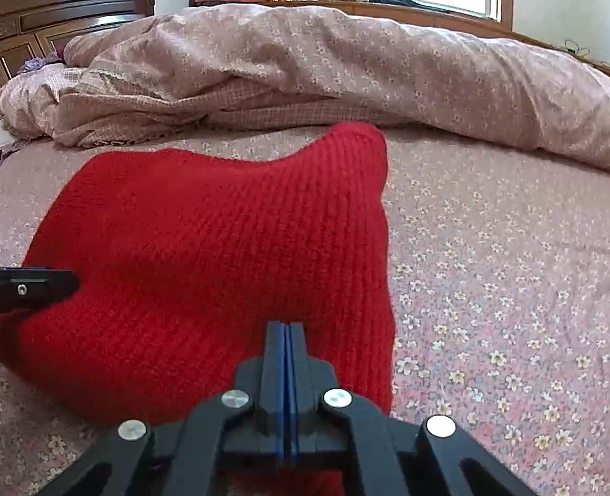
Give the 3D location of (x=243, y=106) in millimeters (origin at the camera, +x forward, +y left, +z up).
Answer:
(429, 85, 200)

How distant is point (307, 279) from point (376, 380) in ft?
0.160

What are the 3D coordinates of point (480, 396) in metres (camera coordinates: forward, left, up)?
(0.147, -0.098, -0.080)

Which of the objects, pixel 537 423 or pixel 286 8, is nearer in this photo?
pixel 537 423

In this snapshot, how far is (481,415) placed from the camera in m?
0.138

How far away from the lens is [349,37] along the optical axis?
1.224ft

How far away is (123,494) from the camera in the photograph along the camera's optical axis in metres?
0.042

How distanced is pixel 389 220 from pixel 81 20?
1.677 metres

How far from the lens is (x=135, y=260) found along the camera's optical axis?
13.8 centimetres

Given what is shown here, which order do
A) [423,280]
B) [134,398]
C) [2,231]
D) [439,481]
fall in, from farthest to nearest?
[2,231] → [423,280] → [134,398] → [439,481]

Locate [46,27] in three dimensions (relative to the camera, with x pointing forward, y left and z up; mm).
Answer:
(808, 1059, 943)

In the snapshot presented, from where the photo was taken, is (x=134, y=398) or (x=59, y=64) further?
(x=59, y=64)

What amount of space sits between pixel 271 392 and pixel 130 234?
118 mm

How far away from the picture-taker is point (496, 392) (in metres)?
0.148

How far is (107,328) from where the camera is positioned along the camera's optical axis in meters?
0.118

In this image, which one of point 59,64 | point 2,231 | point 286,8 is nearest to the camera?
point 2,231

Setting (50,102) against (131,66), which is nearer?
(131,66)

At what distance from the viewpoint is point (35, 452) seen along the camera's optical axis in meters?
0.103

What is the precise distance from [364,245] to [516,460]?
13.9 cm

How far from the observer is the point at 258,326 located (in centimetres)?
12.4

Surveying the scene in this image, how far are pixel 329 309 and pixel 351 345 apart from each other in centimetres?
1.6

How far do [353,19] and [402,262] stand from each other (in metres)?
0.358

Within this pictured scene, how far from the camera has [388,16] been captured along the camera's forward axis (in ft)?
5.425
